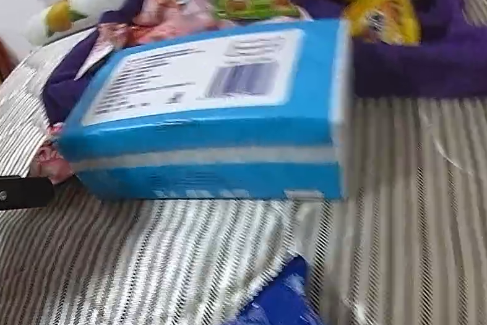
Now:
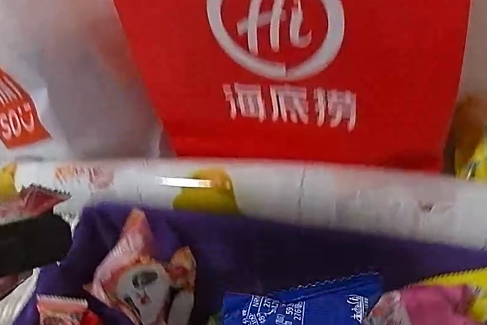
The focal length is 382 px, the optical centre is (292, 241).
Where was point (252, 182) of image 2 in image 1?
out of view
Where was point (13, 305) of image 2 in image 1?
hidden
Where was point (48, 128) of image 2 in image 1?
out of view
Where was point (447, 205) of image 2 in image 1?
out of view
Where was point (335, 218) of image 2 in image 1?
out of view
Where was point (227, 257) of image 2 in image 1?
out of view
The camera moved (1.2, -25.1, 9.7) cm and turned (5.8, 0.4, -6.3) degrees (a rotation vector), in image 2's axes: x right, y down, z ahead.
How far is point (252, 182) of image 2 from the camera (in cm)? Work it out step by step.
Same point in image 1: out of view, so can't triangulate
Depth ≈ 24.5 cm
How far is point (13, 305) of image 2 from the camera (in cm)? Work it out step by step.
Same point in image 1: hidden, so can't triangulate
Depth ≈ 27.8 cm
